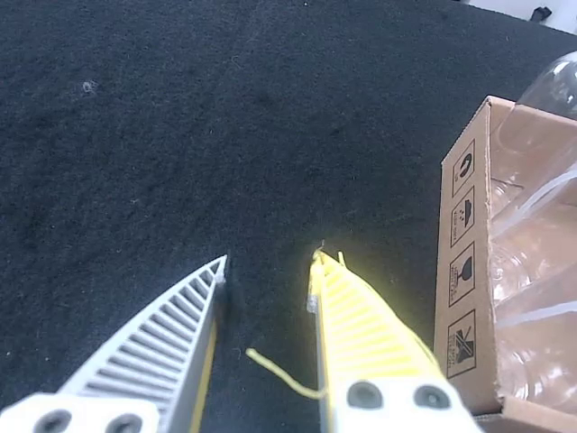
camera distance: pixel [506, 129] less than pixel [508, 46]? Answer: Yes.
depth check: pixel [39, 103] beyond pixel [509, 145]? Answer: Yes.
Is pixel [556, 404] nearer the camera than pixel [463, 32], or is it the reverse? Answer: Pixel [556, 404].
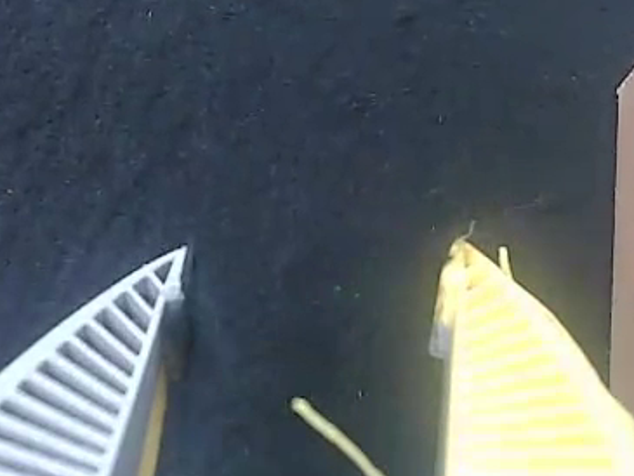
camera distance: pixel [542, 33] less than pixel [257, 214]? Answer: No.
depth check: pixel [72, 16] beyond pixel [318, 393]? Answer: Yes.
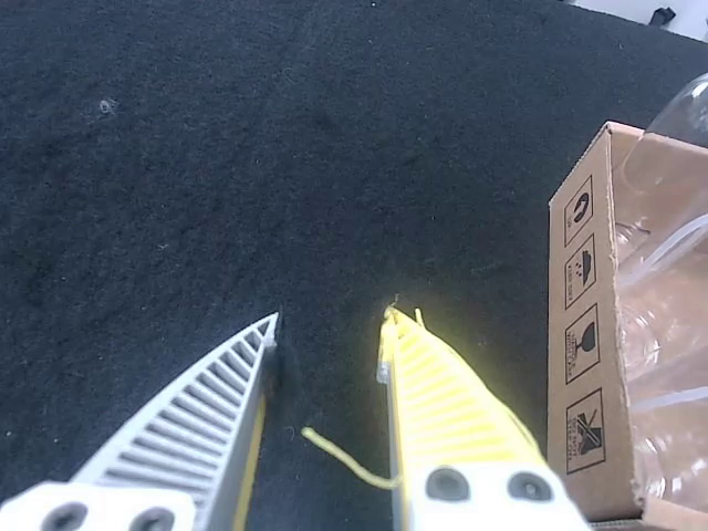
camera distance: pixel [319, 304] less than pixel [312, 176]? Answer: Yes.
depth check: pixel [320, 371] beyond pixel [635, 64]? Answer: No.
